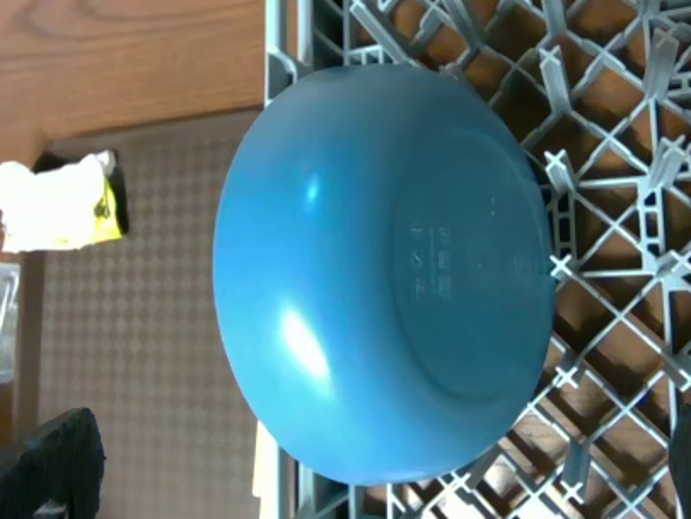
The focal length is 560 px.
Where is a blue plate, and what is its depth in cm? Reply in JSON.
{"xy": [386, 285], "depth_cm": 19.7}
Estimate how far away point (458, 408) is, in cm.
22.2
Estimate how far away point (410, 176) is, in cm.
21.2
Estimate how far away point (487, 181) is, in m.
0.25
